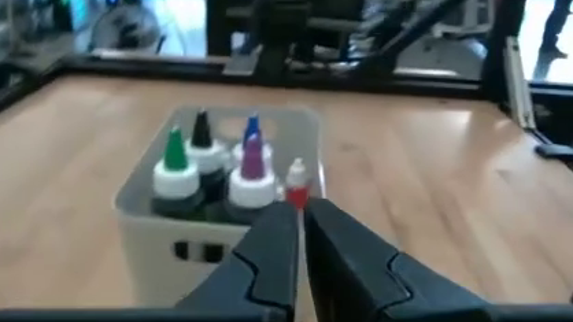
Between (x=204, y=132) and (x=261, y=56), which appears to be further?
(x=261, y=56)

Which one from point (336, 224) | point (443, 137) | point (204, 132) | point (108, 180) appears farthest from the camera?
point (443, 137)

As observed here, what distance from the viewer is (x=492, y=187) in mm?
483

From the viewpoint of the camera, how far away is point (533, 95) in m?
0.74

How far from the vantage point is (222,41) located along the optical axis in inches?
44.07

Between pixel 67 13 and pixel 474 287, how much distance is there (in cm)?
477.8

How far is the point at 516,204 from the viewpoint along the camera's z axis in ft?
1.49

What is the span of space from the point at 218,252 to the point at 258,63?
526 millimetres

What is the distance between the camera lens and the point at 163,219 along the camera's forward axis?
0.882 feet

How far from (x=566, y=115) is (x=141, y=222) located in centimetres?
73.7

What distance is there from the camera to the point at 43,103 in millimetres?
625

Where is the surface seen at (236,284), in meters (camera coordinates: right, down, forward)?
(-0.007, 0.018, 0.066)

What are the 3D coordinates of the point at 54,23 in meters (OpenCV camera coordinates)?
(-2.325, -1.365, 4.194)

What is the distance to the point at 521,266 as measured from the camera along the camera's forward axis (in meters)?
0.37

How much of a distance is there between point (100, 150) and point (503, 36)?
23.98 inches

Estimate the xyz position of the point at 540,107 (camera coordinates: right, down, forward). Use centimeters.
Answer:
(41.3, -8.8, 74.7)

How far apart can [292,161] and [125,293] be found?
0.641 ft

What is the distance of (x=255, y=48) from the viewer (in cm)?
81.7

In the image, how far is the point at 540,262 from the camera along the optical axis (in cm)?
37.6

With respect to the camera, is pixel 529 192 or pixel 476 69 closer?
pixel 529 192

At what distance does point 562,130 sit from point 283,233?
2.664ft

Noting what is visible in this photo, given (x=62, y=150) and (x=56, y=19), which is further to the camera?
(x=56, y=19)

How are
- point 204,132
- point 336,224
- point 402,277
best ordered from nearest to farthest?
point 402,277 < point 336,224 < point 204,132
